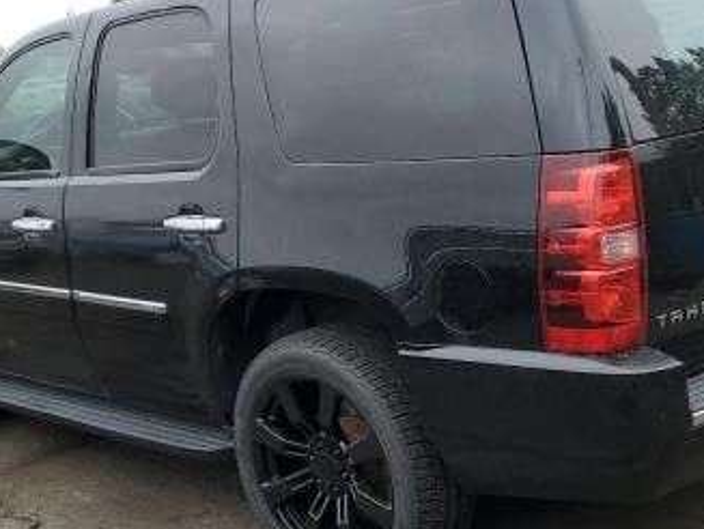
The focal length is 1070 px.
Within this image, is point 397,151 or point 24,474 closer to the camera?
point 397,151

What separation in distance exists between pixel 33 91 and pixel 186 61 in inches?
38.6

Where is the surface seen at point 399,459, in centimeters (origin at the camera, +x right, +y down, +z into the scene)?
(13, 53, 287)

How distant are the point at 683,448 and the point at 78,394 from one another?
245cm

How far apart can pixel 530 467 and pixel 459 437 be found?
0.65ft

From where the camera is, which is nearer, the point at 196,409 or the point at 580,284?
the point at 580,284

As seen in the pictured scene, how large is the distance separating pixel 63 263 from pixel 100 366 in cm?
39

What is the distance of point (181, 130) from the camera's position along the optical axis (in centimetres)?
349

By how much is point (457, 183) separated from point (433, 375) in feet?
1.61

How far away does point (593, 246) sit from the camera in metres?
2.45

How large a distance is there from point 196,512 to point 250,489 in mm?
672

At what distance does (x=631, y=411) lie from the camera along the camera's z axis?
246 cm

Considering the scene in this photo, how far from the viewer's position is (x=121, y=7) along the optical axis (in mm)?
3807

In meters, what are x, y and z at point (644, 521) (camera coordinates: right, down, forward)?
(0.97, 0.85, 3.50)

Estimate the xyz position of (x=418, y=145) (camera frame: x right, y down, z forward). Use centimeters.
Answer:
(17, -31, 277)

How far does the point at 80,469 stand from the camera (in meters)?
4.49

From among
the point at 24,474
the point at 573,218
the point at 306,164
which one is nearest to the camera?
the point at 573,218

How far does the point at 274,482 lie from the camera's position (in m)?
3.29

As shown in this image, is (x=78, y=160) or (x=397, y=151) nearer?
(x=397, y=151)

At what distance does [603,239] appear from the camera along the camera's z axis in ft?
8.04

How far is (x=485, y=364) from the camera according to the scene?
263cm

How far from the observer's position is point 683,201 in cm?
257

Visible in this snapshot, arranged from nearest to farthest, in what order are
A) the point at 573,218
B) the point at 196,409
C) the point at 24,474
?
the point at 573,218 → the point at 196,409 → the point at 24,474
